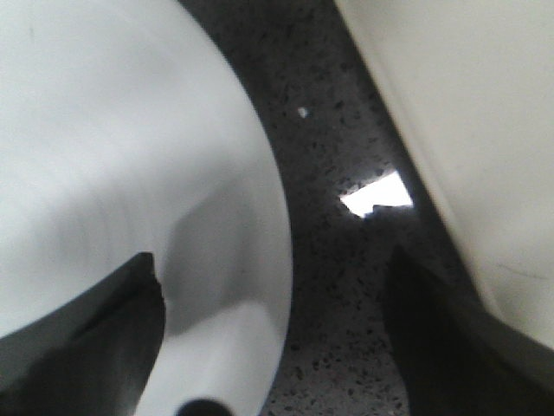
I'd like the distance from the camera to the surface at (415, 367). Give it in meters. The surface at (415, 367) sits about 0.099 m away.
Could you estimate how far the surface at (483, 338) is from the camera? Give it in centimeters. 7.4 cm from the camera.
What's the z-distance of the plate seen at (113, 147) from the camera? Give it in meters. About 0.125 m from the camera.
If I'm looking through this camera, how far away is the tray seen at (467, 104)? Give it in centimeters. About 11.9 cm from the camera.
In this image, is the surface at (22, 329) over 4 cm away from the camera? Yes.
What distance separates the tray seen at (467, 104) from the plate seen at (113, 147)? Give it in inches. About 4.0 in.
